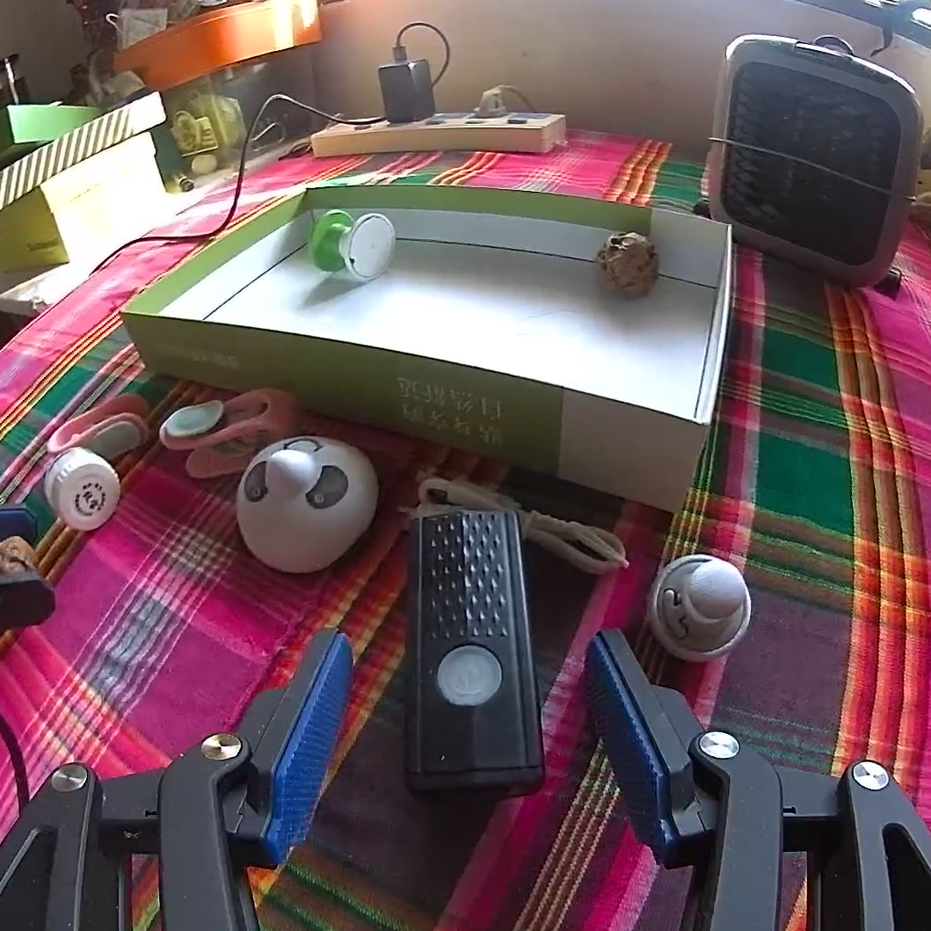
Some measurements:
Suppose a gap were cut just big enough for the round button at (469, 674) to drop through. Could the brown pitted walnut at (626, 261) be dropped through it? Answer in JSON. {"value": "no"}
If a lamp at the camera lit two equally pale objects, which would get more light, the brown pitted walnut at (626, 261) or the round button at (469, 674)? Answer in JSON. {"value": "the round button"}
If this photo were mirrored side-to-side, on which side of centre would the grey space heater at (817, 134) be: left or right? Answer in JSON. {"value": "left"}
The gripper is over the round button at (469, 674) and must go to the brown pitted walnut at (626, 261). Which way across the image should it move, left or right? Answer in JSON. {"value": "right"}
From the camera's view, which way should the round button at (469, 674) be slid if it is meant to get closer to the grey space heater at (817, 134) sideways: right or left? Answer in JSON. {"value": "right"}
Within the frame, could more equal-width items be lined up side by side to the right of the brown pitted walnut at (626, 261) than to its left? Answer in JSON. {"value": "no"}
